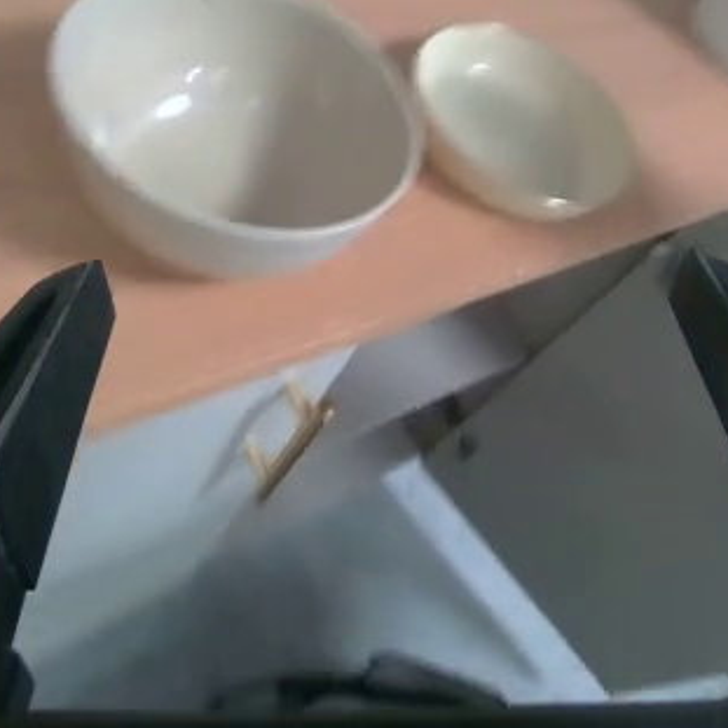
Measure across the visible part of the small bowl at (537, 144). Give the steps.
Real size ≈ 13.4 cm
Opposite edges: (422, 45), (605, 202)
Size in pixels = √((605 − 422)² + (202 − 45)²) = 241 px
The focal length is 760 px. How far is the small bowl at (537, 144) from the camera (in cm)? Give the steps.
Depth = focal length × real size ÷ size in pixels = 760 × 13.4 ÷ 241 = 42.3 cm
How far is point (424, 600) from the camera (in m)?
1.075
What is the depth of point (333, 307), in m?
0.316
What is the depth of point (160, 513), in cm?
52.1
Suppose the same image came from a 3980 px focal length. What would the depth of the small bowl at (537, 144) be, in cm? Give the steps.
Depth = focal length × real size ÷ size in pixels = 3980 × 13.4 ÷ 241 = 221.3 cm
